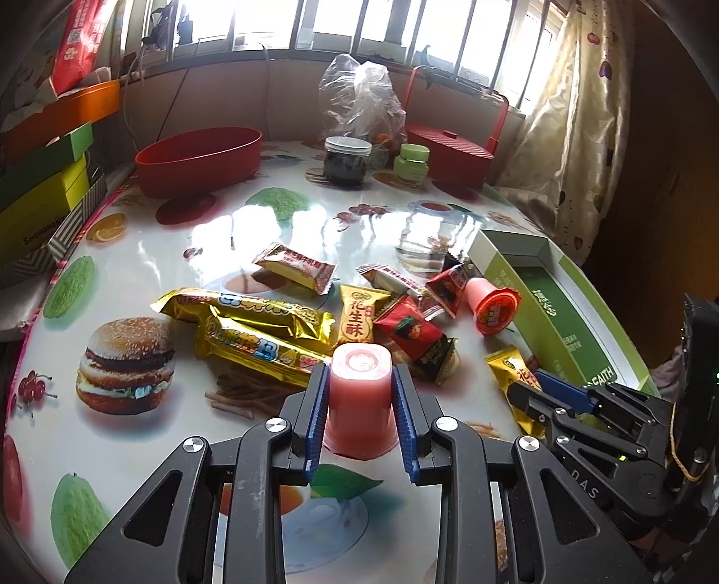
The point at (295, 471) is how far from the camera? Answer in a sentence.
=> The camera is 6.4 cm from the point at (295, 471).
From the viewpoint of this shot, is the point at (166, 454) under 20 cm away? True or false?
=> True
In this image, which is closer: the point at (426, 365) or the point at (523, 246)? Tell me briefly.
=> the point at (426, 365)
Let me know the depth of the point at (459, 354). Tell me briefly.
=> Around 20.5 cm.
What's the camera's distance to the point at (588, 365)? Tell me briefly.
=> Estimated at 21.3 cm.
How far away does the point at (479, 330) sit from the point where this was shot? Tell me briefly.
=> Looks like 21.7 cm.
